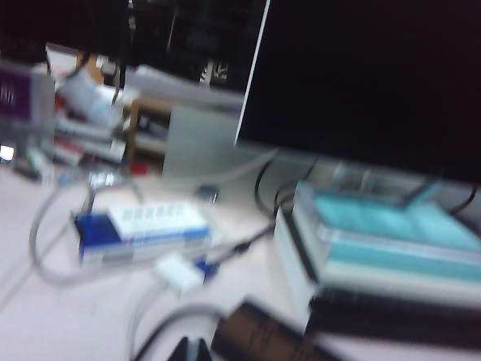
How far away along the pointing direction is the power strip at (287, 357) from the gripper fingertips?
Approximately 17.8 cm.
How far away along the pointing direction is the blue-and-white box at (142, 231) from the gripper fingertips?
Approximately 37.0 cm.
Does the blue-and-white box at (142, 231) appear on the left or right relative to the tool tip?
The answer is left.
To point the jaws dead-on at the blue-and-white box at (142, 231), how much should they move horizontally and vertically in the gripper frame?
Move 11.9 cm left and 22.1 cm down.
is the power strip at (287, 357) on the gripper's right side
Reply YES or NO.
YES.
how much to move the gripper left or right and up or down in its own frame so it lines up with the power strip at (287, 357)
Shift 6.5 cm right and 23.7 cm down.
